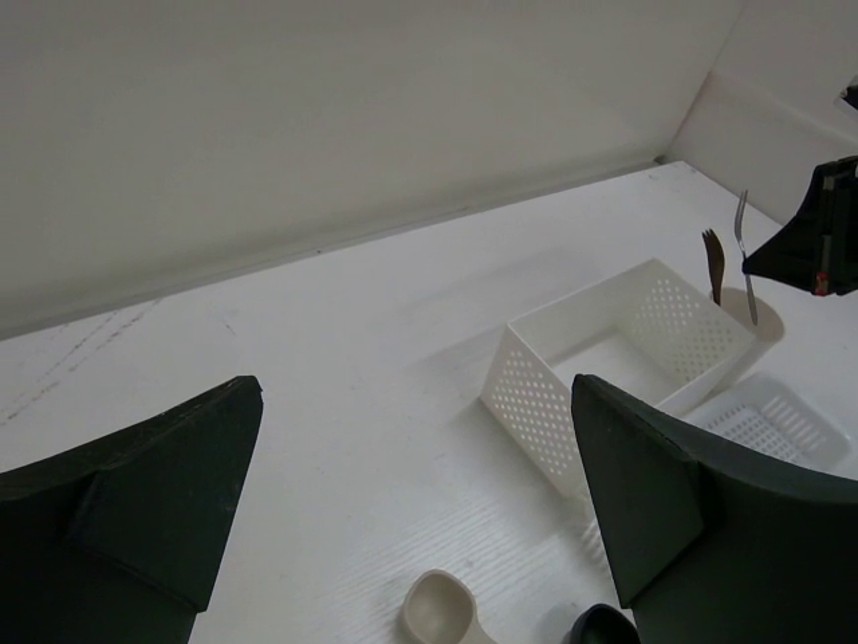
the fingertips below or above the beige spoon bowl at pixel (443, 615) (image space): above
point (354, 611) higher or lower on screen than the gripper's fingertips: lower
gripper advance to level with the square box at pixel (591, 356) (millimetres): 236
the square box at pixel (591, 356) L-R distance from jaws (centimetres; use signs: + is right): 17
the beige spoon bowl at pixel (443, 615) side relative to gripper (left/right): right
